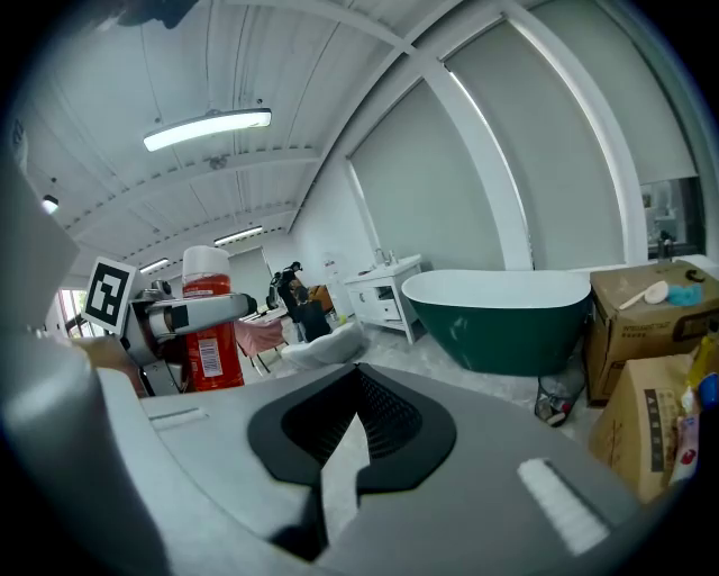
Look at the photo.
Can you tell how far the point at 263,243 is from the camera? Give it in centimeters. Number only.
492.8
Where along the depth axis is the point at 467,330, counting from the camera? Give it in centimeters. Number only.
86.0
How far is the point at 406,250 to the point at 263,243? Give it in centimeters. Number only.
473.9
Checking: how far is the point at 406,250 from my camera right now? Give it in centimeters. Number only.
203.7
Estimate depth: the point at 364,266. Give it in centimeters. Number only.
259.0
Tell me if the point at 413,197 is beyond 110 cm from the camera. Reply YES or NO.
YES
